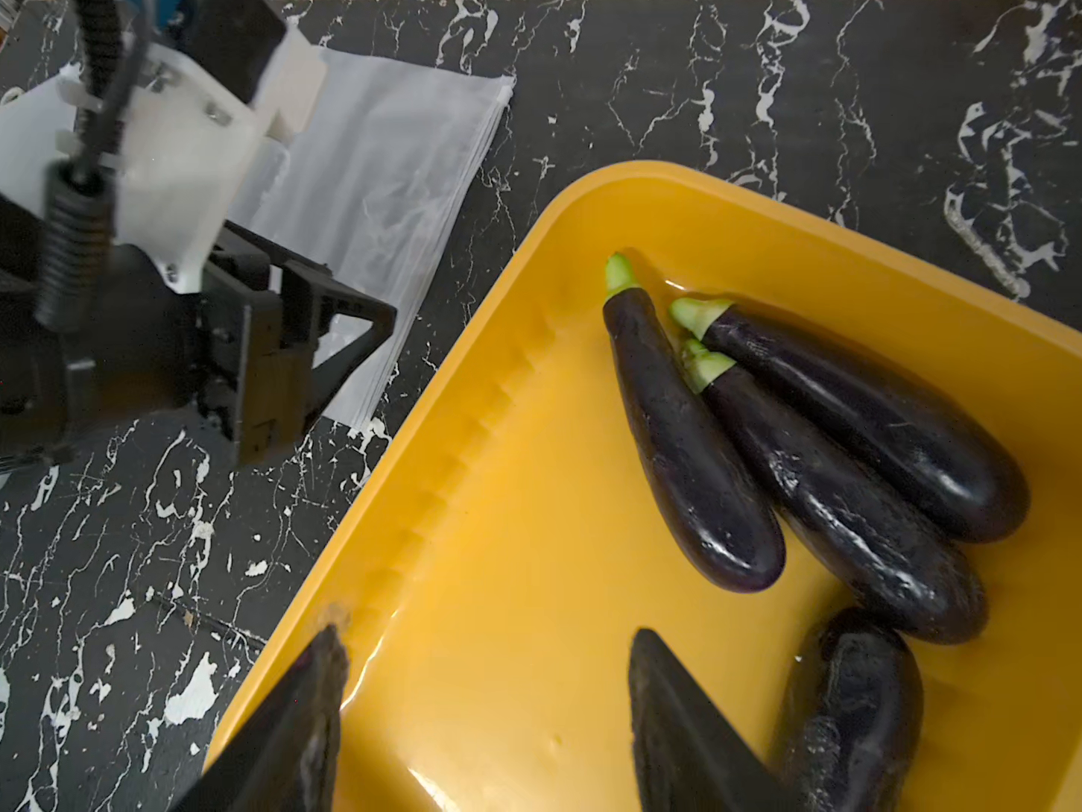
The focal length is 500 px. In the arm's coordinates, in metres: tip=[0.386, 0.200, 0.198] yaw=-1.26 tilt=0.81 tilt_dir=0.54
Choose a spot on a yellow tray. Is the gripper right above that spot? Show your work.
Yellow tray: at (527, 576)
Spot straight below the gripper: (568, 587)
Error right in the image: about -0.022 m
Error up in the image: about 0.005 m
Image right, in the arm's axes = (cos(yaw), sin(yaw)) = (cos(-1.26), sin(-1.26)) = (0.306, -0.952)
Image up, in the arm's axes = (-sin(yaw), cos(yaw)) = (0.952, 0.306)
Move = error right * image right + error up * image up = -0.022 * (0.306, -0.952) + 0.005 * (0.952, 0.306) = (-0.002, 0.022) m
Target = tip + move = (0.386, 0.200) + (-0.002, 0.022) = (0.384, 0.222) m
Distance to move = sqrt((-0.002)^2 + 0.022^2) = 0.022 m
Lined up (within 0.02 m)? 0.022 >= 0.02, so no
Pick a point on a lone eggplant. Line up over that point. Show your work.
Lone eggplant: at (853, 707)
Spot straight below the gripper: (568, 587)
Error right in the image: about 0.111 m
Error up in the image: about -0.035 m
Image right, in the arm's axes = (cos(yaw), sin(yaw)) = (cos(-1.26), sin(-1.26)) = (0.306, -0.952)
Image up, in the arm's axes = (-sin(yaw), cos(yaw)) = (0.952, 0.306)
Move = error right * image right + error up * image up = 0.111 * (0.306, -0.952) + (-0.035) * (0.952, 0.306) = (0.001, -0.116) m
Target = tip + move = (0.386, 0.200) + (0.001, -0.116) = (0.387, 0.084) m
Distance to move = sqrt(0.001^2 + (-0.116)^2) = 0.116 m
Already lined up (within 0.02 m)? 0.116 >= 0.02, so no
